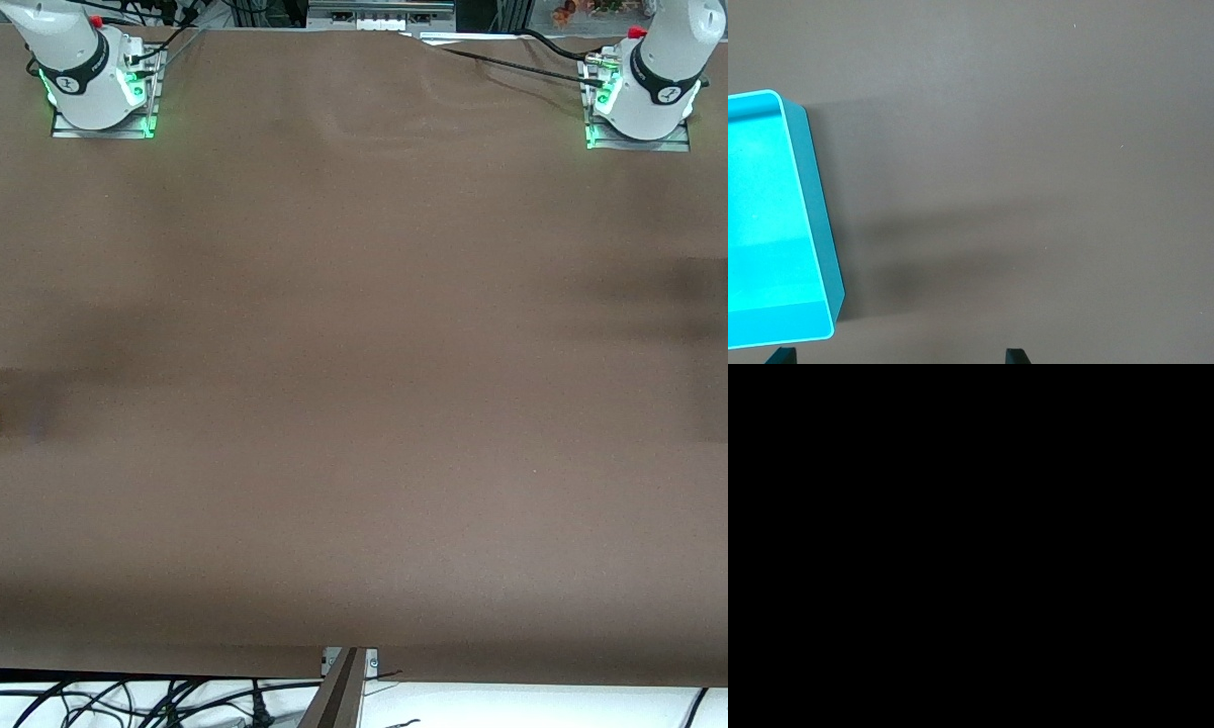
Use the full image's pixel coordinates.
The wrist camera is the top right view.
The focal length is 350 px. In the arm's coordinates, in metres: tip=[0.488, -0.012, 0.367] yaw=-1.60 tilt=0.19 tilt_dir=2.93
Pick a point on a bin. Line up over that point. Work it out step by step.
Bin: at (818, 219)
Spot straight below the gripper: (926, 195)
Error right in the image ≈ -0.145 m
Error up in the image ≈ -0.018 m
Image right, in the arm's axes = (cos(yaw), sin(yaw)) = (cos(-1.60), sin(-1.60)) = (-0.029, -1.000)
Image up, in the arm's axes = (-sin(yaw), cos(yaw)) = (1.000, -0.029)
Move = error right · image right + error up · image up = -0.145 · (-0.029, -1.000) + (-0.018) · (1.000, -0.029) = (-0.014, 0.146) m
Goal = tip + move = (0.488, -0.012) + (-0.014, 0.146) = (0.474, 0.134) m
Length of the move = √((-0.014)² + 0.146²) = 0.147 m
Lined up before the move (within 0.02 m)? 0.147 ≥ 0.02, so no
